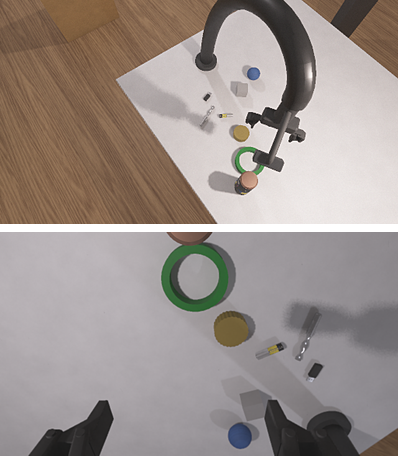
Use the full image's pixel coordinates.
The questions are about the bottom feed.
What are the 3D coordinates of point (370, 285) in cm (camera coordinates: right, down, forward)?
(27.6, -9.5, 39.0)

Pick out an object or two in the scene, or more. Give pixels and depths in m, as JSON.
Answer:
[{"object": "ball", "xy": [239, 436], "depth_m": 0.505}, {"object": "battery", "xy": [269, 351], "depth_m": 0.437}, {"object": "cap", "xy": [230, 328], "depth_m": 0.399}, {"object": "cube", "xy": [253, 405], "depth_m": 0.466}, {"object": "USB stick", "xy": [314, 372], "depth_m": 0.463}]

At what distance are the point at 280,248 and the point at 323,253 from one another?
0.066 meters

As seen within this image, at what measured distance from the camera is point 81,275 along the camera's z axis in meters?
0.382

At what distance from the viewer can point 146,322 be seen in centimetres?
42.2

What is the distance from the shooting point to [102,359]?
46.0cm

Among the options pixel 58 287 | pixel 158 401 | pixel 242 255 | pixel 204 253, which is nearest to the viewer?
pixel 204 253

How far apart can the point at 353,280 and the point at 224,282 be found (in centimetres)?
21.0

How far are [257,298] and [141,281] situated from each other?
0.625 ft

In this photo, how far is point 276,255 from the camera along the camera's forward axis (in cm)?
36.7

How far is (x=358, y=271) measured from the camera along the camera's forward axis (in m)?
0.379

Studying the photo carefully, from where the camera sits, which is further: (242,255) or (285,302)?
(285,302)

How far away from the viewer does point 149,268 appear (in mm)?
376

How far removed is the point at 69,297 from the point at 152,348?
160 mm

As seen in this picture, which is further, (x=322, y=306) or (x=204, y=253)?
(x=322, y=306)

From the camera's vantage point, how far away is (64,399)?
0.511 m

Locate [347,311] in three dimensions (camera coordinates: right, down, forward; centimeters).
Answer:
(25.3, -5.5, 41.3)

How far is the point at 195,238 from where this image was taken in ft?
0.759
